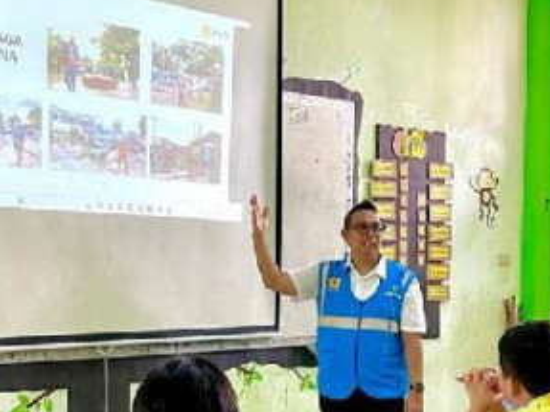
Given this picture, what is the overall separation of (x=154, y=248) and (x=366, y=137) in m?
1.58

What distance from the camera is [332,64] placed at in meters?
5.67

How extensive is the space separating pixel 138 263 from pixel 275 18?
1414mm

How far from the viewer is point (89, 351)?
15.0ft

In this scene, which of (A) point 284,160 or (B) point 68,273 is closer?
(B) point 68,273

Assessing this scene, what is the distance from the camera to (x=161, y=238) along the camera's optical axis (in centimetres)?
481

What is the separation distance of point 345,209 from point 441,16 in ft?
4.51

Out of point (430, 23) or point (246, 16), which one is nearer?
point (246, 16)

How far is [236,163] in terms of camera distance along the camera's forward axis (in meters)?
5.11

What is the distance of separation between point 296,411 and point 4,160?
2.05 metres

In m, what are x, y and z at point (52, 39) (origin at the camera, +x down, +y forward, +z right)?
(-0.66, 4.43, -0.89)

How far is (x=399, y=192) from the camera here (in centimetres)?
596

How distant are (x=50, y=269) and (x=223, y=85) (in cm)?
124

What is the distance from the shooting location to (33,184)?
437 centimetres

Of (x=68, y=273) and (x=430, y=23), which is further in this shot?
(x=430, y=23)

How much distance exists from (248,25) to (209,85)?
383 mm

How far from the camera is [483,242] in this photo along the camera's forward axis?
6545 millimetres

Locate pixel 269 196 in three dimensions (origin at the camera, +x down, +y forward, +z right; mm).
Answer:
(-44, 5265, -27)

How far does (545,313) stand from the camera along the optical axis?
6.86m

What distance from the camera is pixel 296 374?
5441 mm

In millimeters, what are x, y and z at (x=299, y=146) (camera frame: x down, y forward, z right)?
(-296, 5479, 127)
